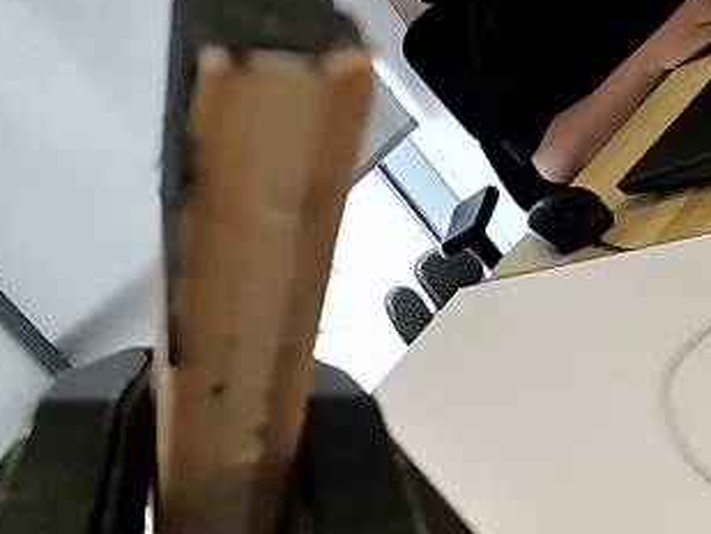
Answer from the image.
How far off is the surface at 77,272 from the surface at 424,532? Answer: Around 148.0 centimetres
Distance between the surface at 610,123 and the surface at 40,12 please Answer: Around 117.6 centimetres
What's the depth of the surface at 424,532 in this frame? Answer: Around 6.6 centimetres
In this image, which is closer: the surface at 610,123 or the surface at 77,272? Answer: The surface at 610,123
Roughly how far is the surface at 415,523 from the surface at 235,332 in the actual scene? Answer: Around 2.5 centimetres
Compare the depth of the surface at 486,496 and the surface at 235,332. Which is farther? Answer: The surface at 486,496
